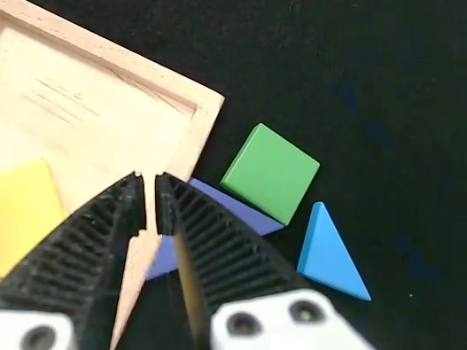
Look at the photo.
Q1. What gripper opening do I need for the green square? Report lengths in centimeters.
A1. roughly 3.6 cm

